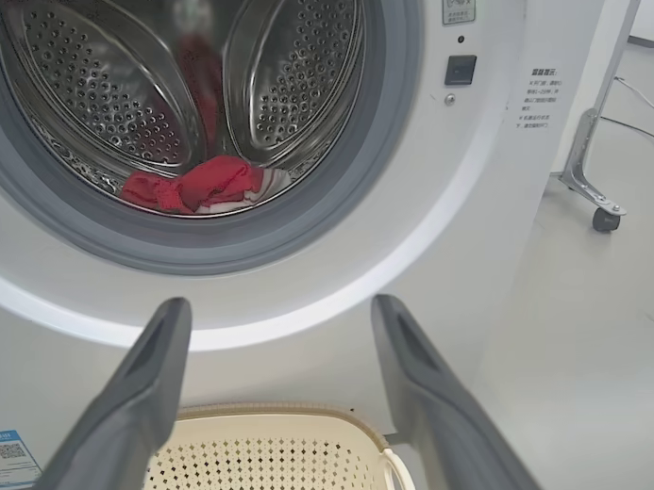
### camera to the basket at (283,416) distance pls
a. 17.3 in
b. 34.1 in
a

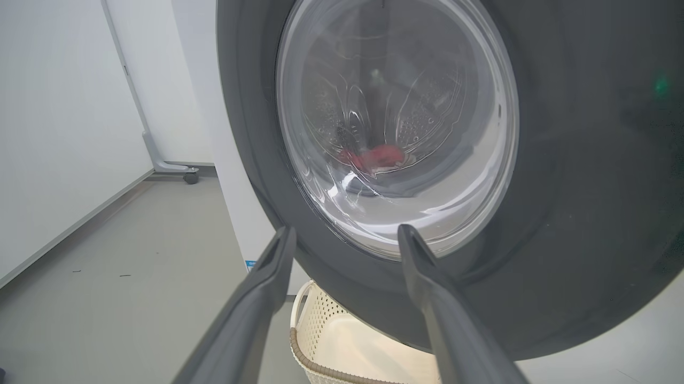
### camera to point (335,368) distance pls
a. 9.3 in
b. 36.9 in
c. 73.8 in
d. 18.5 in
d

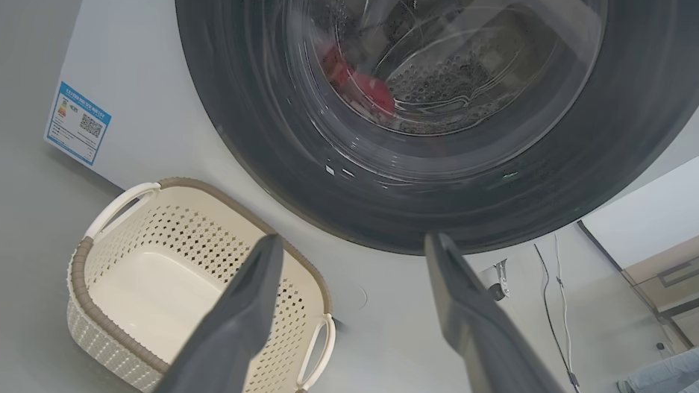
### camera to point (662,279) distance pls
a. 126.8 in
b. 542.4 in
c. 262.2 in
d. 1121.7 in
a

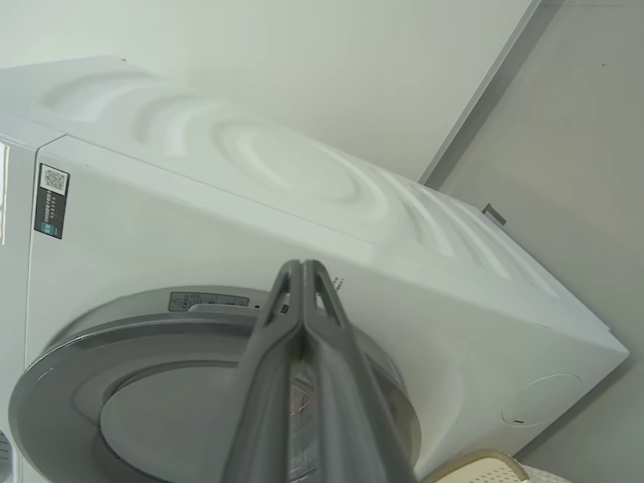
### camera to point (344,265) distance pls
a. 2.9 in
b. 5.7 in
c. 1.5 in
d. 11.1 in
d

